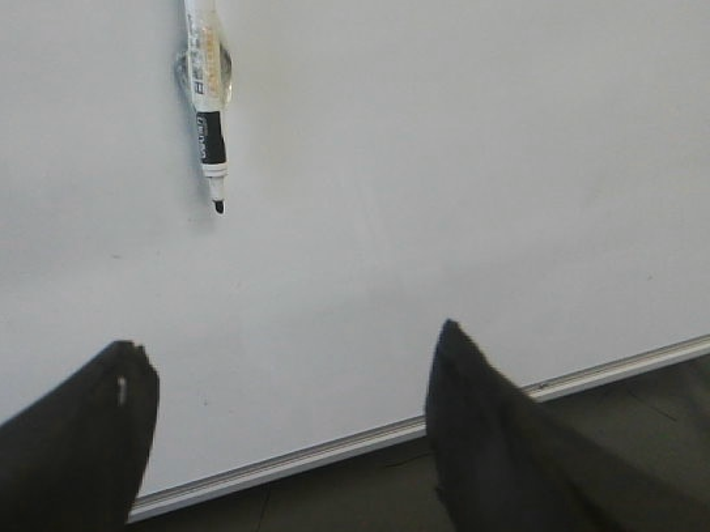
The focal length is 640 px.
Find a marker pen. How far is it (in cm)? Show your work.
Location: (205, 84)
Opposite edges: (188, 88), (222, 84)
Span in pixels = √((222 − 188)² + (88 − 84)²) = 34 px
Physical span ≈ 1.8 cm
Distance from the camera = focal length × physical span / span in pixels = 640 × 1.8 / 34 = 33.9 cm
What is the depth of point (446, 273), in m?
0.43
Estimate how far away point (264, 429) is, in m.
0.44
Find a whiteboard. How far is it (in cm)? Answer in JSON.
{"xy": [470, 139], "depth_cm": 40.1}
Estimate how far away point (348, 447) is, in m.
0.47
